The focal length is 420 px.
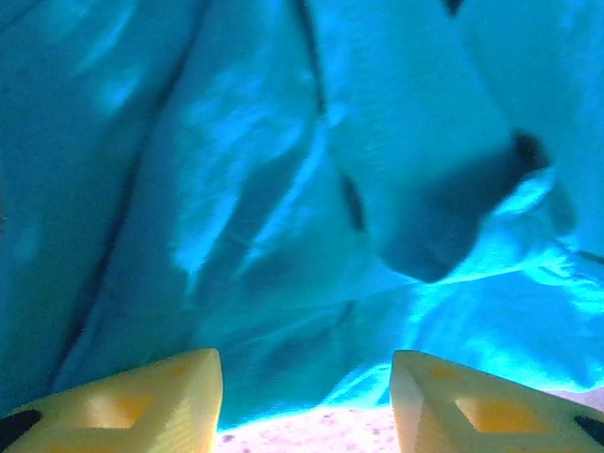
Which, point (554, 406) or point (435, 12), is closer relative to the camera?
point (554, 406)

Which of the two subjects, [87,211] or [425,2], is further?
[425,2]

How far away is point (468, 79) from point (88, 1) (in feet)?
0.295

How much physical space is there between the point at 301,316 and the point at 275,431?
4.2 cm

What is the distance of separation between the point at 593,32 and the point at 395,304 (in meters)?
0.165

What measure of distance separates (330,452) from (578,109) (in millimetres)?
189

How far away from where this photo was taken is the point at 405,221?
0.113 metres

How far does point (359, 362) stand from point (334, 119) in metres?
0.069

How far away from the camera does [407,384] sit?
0.080m

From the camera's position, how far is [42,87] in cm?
7.1

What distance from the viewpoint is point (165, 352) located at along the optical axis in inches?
3.55

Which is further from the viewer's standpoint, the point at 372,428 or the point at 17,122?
the point at 372,428

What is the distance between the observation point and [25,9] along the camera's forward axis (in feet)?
0.223

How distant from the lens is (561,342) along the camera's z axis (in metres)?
0.217

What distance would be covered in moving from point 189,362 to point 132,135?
4.5cm

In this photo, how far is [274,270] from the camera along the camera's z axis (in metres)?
0.100

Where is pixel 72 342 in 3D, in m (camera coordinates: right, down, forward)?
(-0.045, 0.023, 0.082)

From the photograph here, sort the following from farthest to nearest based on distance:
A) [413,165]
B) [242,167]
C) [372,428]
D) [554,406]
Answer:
1. [372,428]
2. [413,165]
3. [242,167]
4. [554,406]

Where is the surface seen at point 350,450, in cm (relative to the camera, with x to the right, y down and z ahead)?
(1.8, 8.1, 15.2)

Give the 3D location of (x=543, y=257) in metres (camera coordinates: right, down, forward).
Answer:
(0.078, 0.010, 0.134)

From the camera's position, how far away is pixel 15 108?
0.070 metres

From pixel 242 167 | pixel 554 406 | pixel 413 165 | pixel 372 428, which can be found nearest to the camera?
pixel 554 406

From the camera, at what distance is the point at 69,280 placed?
80 millimetres
